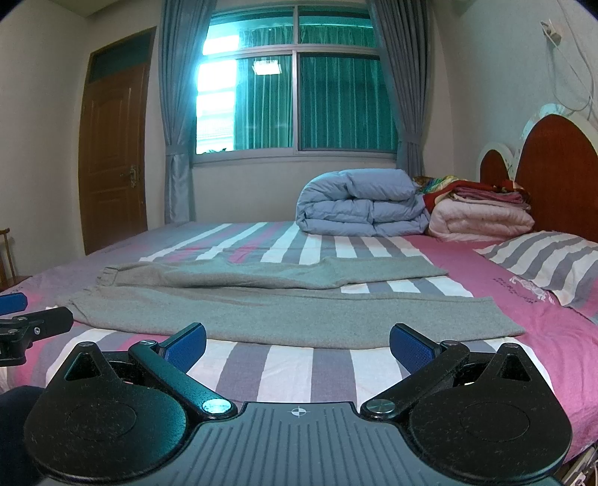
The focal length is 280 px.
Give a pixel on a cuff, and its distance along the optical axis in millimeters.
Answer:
(497, 317), 389 millimeters

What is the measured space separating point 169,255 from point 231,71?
1843 mm

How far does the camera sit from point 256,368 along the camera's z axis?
0.31 metres

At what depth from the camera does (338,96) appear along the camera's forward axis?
1895 mm

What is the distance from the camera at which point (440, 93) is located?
68.78 inches

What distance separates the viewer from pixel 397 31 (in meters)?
1.56

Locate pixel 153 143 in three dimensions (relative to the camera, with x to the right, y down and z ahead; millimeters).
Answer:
(-1193, -928, 1893)

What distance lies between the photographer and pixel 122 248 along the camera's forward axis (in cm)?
96.2

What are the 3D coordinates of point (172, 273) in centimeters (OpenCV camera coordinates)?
(-28.0, 3.4, 56.1)

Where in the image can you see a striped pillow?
(545, 258)

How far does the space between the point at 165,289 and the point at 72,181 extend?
2.45 m

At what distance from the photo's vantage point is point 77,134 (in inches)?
72.16

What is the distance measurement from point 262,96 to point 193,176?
839mm

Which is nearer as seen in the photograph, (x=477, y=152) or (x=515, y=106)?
(x=515, y=106)

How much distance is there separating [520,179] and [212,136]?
7.012 ft

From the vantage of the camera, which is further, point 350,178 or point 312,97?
point 312,97

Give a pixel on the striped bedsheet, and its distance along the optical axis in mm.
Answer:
[292,369], 309 mm

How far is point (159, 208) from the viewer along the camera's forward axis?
2022 millimetres

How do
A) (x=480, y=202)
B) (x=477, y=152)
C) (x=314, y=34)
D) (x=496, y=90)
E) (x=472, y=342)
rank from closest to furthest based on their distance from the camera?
(x=472, y=342) → (x=480, y=202) → (x=496, y=90) → (x=477, y=152) → (x=314, y=34)

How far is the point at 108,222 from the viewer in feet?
6.71
